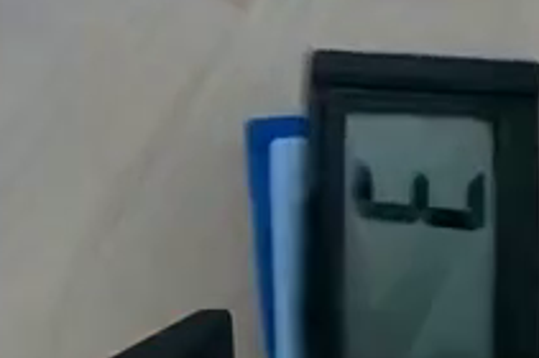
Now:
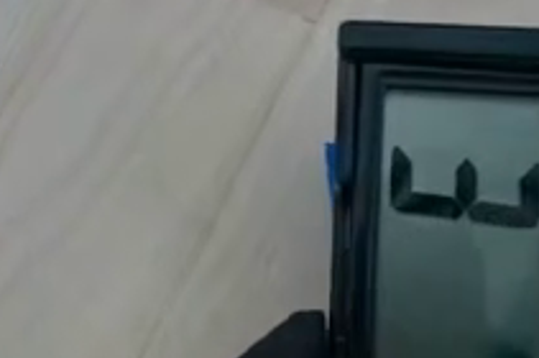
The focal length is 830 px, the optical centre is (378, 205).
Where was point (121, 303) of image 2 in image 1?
[48, 263]
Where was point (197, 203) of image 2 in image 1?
[124, 173]
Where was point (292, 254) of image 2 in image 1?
[211, 224]
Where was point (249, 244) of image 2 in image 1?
[171, 213]
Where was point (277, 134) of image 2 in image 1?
[201, 113]
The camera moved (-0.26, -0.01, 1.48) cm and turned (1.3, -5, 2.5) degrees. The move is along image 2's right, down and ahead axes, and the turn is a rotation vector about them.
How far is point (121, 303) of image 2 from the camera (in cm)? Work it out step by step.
Match in image 1: (48, 263)
Lens distortion: small
Corrected for the turn = (48, 263) rotated by (-1.3, 5, -2.5) degrees = (132, 292)
Disparity in x = 132 - 121 = 11 px
Pixels from centre = 132 - 378 = -246 px
Depth = (focal length * move right - pixels from centre * move ahead) / disparity = (830 * (-0.26) - (-246) * 1.48) / 11 = (-215.8 - (-364.08)) / 11 = 148.28 / 11 = 13.5 cm
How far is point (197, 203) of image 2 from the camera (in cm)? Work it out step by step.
Match in image 1: (124, 173)
Lens distortion: small
Corrected for the turn = (124, 173) rotated by (-1.3, 5, -2.5) degrees = (201, 202)
Disparity in x = 201 - 197 = 4 px, too small to triangulate
Depth: about 14.7 cm
